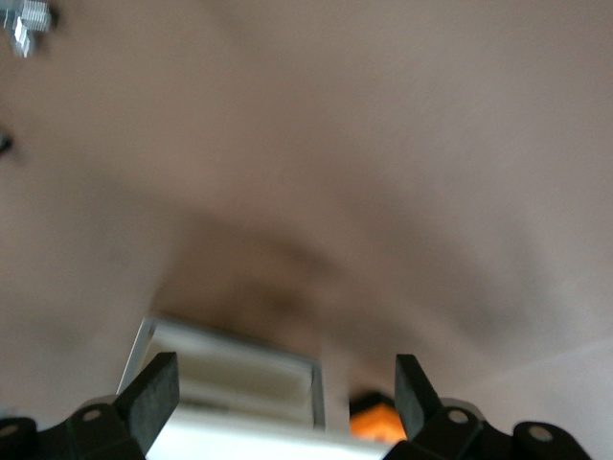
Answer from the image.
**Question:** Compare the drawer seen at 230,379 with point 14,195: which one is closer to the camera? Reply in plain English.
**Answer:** For the drawer seen at 230,379 versus point 14,195, closer to the camera is point 14,195.

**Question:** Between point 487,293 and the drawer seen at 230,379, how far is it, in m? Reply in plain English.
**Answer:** The straight-line distance between the drawer seen at 230,379 and point 487,293 is 0.396 metres.

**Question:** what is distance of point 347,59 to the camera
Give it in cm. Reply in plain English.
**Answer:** Measured from the camera, point 347,59 is 31.5 centimetres away.

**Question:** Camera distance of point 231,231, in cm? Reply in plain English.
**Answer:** Looking through the camera, point 231,231 is about 43.4 centimetres away.

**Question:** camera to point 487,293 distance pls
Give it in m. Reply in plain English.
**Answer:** The depth of point 487,293 is 0.505 metres.

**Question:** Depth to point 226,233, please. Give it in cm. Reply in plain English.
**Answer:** The camera sees point 226,233 at a depth of 43.6 centimetres.

